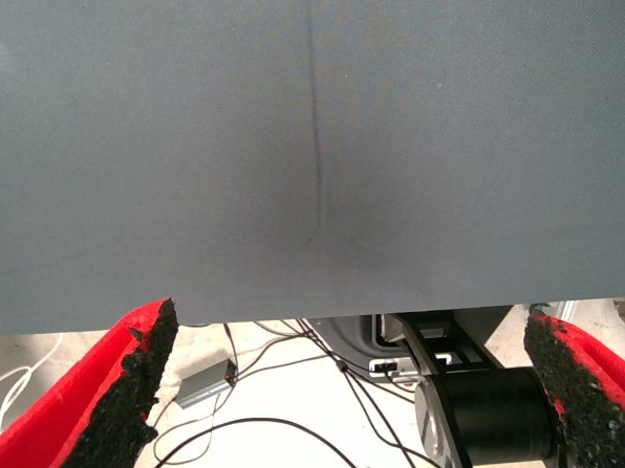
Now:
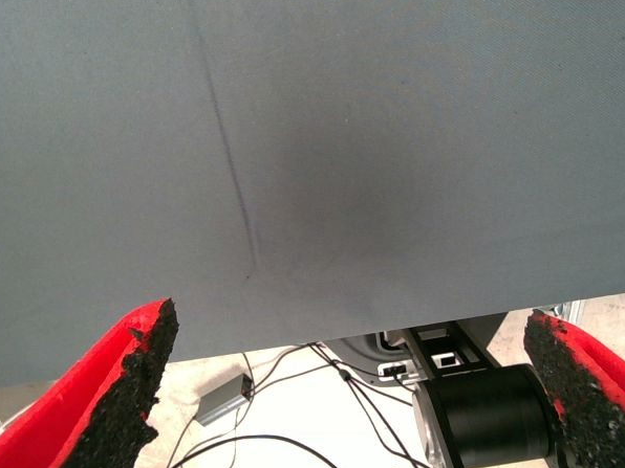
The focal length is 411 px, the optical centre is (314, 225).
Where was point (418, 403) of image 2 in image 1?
[424, 396]
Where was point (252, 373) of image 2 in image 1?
[237, 359]
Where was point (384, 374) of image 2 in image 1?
[375, 370]
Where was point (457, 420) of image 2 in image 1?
[464, 415]
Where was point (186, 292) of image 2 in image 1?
[241, 252]
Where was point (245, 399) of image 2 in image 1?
[228, 384]
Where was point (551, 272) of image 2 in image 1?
[604, 267]
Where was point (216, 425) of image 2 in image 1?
[196, 408]
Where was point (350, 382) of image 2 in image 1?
[347, 373]
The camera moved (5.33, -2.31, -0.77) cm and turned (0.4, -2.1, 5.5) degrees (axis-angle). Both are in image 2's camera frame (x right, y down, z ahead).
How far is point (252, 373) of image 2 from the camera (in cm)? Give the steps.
Same point in image 1: (237, 359)
Lens distortion: small
Without the rotation = (237, 359) rotated by (-0.4, 2.1, -5.5) degrees = (266, 367)
Disparity in x = 266 - 252 = 14 px
Pixels from centre = 266 - 314 = -48 px
Depth = (focal length * move right - pixels from centre * move ahead) / disparity = (411 * 5.33 - (-48) * (-0.77)) / 14 = (2190.63 - 36.96) / 14 = 2153.67 / 14 = 153.8 cm
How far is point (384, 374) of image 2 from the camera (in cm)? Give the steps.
Same point in image 1: (375, 370)
Lens distortion: small
Without the rotation = (375, 370) rotated by (-0.4, 2.1, -5.5) degrees = (405, 367)
Disparity in x = 405 - 384 = 21 px
Pixels from centre = 405 - 314 = 91 px
Depth = (focal length * move right - pixels from centre * move ahead) / disparity = (411 * 5.33 - 91 * (-0.77)) / 21 = (2190.63 - (-70.07)) / 21 = 2260.7 / 21 = 107.7 cm
